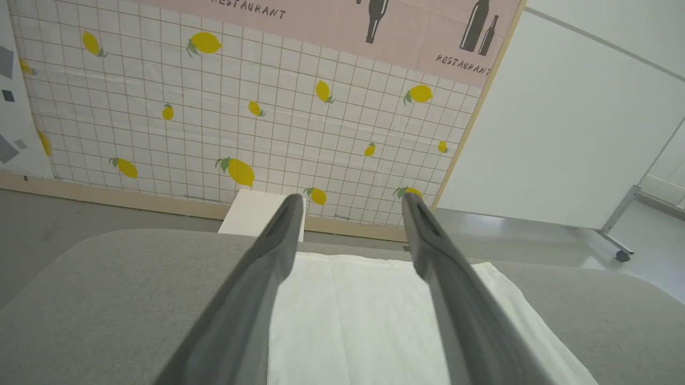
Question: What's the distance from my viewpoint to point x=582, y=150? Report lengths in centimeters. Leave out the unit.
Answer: 114.9

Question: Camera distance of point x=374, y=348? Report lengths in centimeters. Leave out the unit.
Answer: 26.6

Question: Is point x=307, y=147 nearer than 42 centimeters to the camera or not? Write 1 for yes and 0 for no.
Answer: 0

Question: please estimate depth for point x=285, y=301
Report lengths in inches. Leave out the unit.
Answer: 11.6

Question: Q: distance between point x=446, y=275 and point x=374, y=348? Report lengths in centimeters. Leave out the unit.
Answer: 22.7

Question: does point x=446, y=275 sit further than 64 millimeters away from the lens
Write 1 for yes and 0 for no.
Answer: 1

